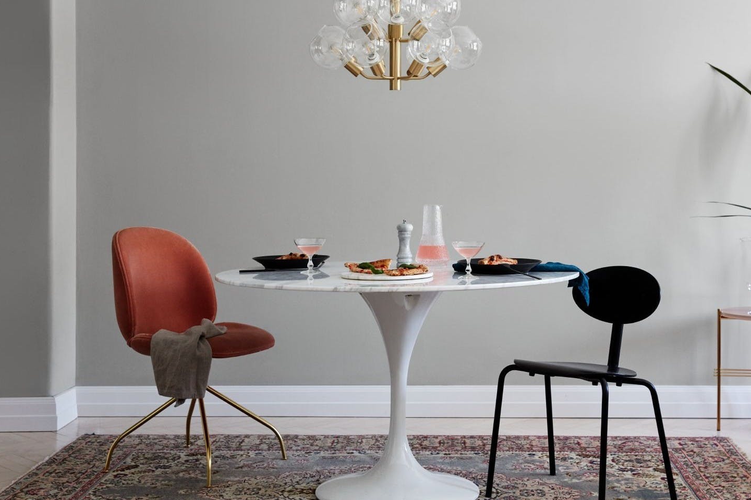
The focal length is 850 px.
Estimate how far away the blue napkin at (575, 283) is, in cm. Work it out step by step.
Opposite edges: (532, 268), (590, 303)
True span ≈ 22.0 cm
Apparent span = √((590 − 532)² + (303 − 268)²) = 68 px
Depth = focal length × true span ÷ apparent span = 850 × 22.0 ÷ 68 = 275.0 cm
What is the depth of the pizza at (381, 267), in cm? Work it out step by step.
Opposite edges: (345, 264), (428, 270)
True span ≈ 24.1 cm
Apparent span = √((428 − 345)² + (270 − 264)²) = 83 px
Depth = focal length × true span ÷ apparent span = 850 × 24.1 ÷ 83 = 246.8 cm
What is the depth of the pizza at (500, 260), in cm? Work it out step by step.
Opposite edges: (478, 260), (517, 260)
True span ≈ 12.1 cm
Apparent span = 517 − 478 = 39 px
Depth = focal length × true span ÷ apparent span = 850 × 12.1 ÷ 39 = 263.7 cm
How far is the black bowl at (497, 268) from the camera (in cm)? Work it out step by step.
Opposite edges: (451, 265), (537, 265)
True span ≈ 26.2 cm
Apparent span = 537 − 451 = 86 px
Depth = focal length × true span ÷ apparent span = 850 × 26.2 ÷ 86 = 259.0 cm
